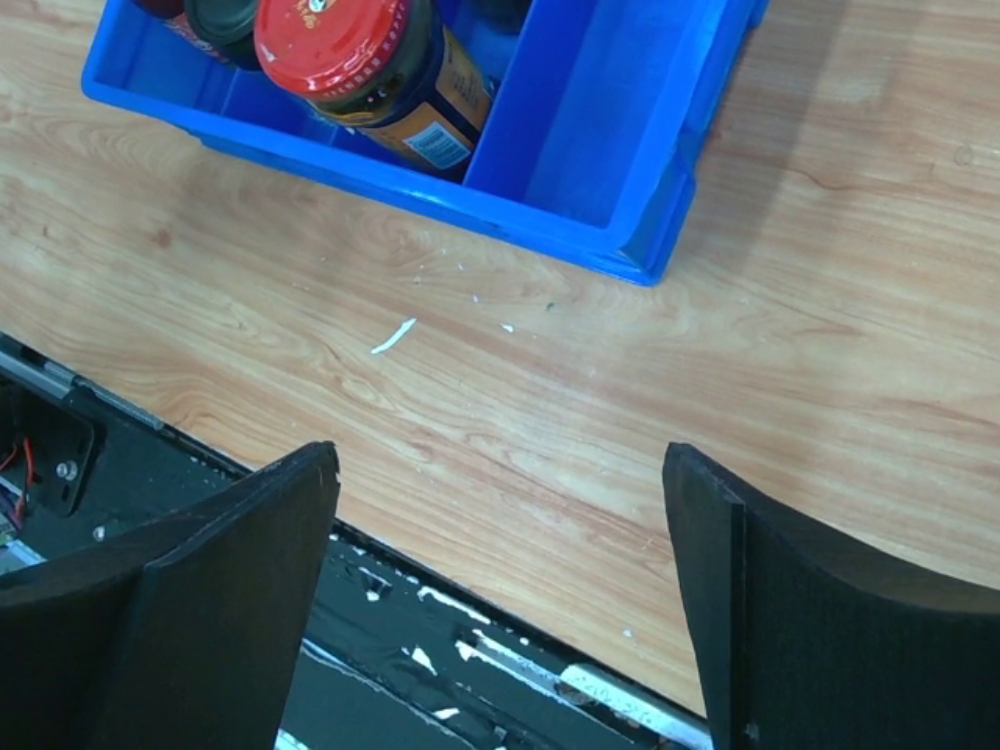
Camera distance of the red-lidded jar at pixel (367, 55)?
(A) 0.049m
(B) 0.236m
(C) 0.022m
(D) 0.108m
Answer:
B
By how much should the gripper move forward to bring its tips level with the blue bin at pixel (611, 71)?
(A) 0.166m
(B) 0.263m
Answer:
B
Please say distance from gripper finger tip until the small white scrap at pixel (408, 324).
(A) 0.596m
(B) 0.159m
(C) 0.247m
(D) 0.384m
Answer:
C
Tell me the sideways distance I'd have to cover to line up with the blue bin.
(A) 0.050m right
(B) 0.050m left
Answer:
A
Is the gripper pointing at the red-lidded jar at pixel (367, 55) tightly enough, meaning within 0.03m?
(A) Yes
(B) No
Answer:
B
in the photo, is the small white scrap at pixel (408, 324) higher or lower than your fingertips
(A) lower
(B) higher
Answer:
B
